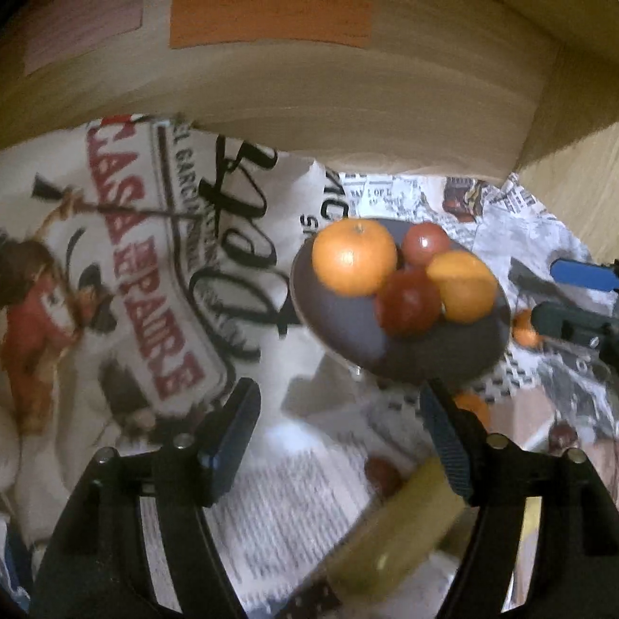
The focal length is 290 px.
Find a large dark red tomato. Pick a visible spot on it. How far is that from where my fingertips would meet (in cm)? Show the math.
Where the fingertips would meet: at (340, 383), depth: about 13.1 cm
Large dark red tomato: at (408, 302), depth: about 18.7 cm
Ahead = object depth - fingertip depth = 18.7 - 13.1 = 5.6 cm
Right of the fingertips: about 4.4 cm
Down from the fingertips: about -3.8 cm
Total distance = sqrt(ahead^2 + right^2 + down^2) = sqrt(5.6^2 + 4.4^2 + (-3.8)^2) = 8.1 cm
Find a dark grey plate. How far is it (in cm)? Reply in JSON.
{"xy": [453, 353], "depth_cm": 21.3}
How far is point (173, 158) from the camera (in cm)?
16.2
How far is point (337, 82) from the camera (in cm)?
24.9
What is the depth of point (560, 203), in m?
0.346
